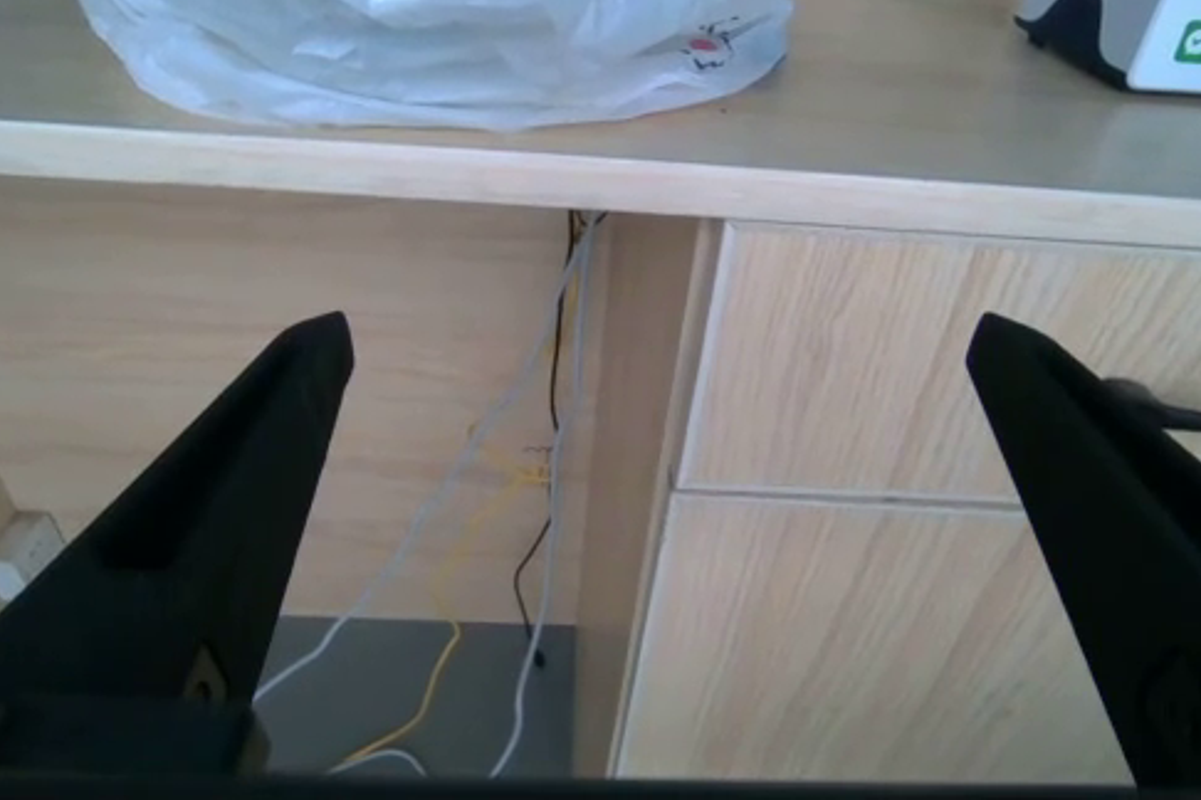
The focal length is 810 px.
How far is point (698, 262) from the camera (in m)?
0.305
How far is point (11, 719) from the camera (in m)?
0.062
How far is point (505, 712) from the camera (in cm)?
112.4
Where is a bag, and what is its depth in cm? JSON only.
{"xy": [500, 20], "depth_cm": 25.0}
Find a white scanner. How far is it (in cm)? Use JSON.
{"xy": [1187, 1], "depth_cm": 31.9}
